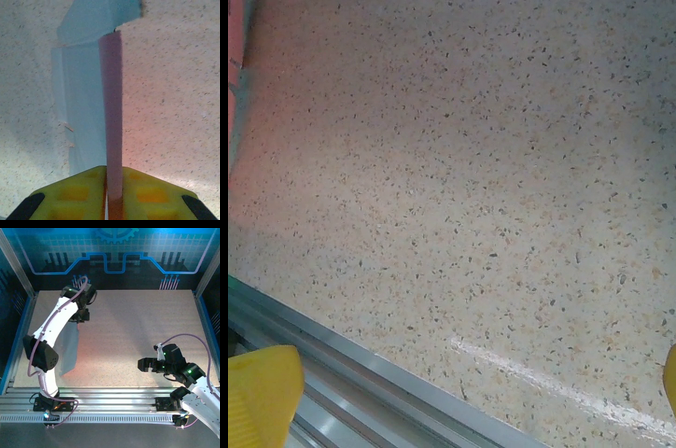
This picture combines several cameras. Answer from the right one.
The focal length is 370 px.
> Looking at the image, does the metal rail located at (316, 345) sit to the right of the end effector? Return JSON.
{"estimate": false}
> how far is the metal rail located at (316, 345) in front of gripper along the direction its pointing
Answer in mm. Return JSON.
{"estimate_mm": 173}
